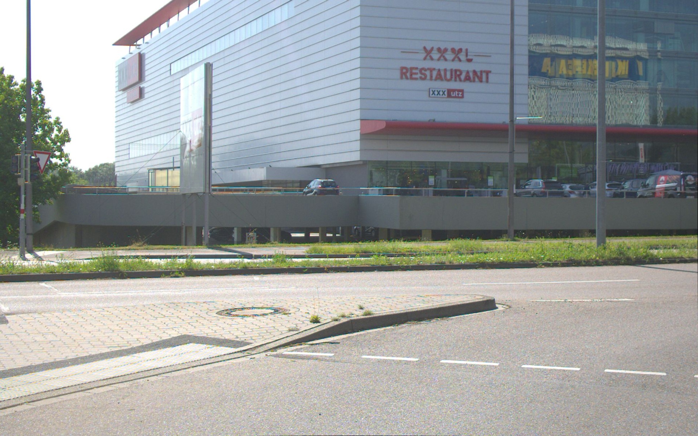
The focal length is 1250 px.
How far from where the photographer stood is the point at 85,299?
16024mm

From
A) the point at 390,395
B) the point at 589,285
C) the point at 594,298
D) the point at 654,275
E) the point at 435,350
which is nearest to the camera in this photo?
the point at 390,395

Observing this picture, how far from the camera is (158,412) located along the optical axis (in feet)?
27.3

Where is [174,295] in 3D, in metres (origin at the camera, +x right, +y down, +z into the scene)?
(-2.31, 1.09, 16.73)

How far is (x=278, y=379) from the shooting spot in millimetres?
9872

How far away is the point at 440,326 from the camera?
1295 cm

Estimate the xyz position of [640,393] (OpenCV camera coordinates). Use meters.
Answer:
(2.20, 1.34, 9.35)

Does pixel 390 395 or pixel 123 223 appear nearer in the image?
pixel 390 395

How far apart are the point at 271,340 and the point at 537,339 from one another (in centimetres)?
259

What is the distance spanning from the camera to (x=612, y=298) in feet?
52.8

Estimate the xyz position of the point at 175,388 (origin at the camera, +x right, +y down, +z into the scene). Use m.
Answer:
(-1.27, 1.30, 9.27)

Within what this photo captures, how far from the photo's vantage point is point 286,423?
800 centimetres

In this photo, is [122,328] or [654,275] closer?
[122,328]

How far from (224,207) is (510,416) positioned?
41824 millimetres

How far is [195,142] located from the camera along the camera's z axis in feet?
147

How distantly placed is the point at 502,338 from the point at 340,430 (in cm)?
457

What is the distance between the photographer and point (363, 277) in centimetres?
2028

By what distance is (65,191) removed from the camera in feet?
179

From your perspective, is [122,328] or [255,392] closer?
[255,392]

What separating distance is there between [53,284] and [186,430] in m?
12.1

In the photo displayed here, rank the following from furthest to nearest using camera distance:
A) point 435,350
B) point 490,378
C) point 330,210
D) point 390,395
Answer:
point 330,210
point 435,350
point 490,378
point 390,395

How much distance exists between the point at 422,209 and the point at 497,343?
36.0 metres

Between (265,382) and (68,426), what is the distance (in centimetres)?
211
